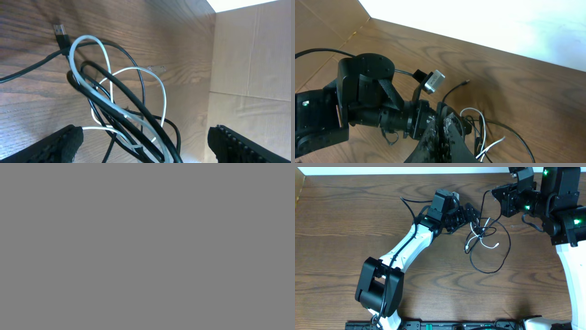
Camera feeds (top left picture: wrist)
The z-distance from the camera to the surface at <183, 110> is 539 mm.
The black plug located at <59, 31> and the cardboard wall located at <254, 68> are 764 mm apart.
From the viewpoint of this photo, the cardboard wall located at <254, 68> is 662 mm away.
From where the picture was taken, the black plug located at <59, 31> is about 194 mm away.
